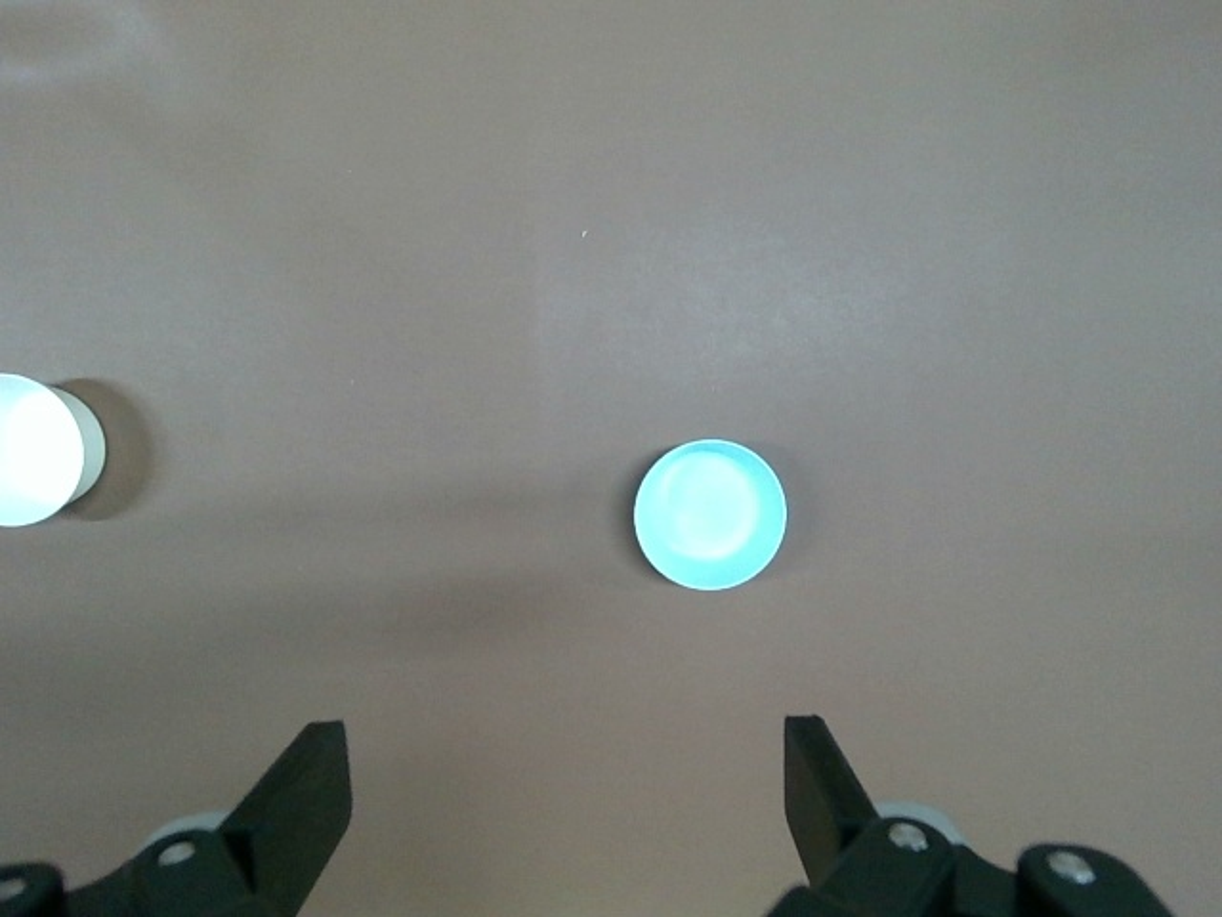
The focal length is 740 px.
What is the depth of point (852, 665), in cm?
63.3
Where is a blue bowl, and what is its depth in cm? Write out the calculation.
Location: (709, 514)
Edges: (632, 514), (787, 514)
Span in the image = 787 − 632 = 155 px
Actual span ≈ 12.4 cm
Depth = focal length × actual span ÷ span in the image = 740 × 12.4 ÷ 155 = 59.2 cm
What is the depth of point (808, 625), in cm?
63.0
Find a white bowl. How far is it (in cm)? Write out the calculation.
Location: (29, 447)
Edges: (53, 386), (53, 516)
Span in the image = 516 − 386 = 130 px
Actual span ≈ 10.2 cm
Depth = focal length × actual span ÷ span in the image = 740 × 10.2 ÷ 130 = 58.1 cm
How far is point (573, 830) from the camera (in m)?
0.649
